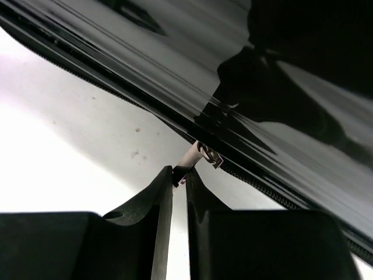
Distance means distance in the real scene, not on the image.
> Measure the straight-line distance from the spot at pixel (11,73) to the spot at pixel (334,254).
0.378 meters
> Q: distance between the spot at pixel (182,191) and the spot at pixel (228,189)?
0.050 meters
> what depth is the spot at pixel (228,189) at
0.243 meters
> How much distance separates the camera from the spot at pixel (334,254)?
0.030 meters
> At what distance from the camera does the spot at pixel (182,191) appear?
0.249 meters
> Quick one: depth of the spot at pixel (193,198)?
0.092 meters
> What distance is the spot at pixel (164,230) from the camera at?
0.102 meters
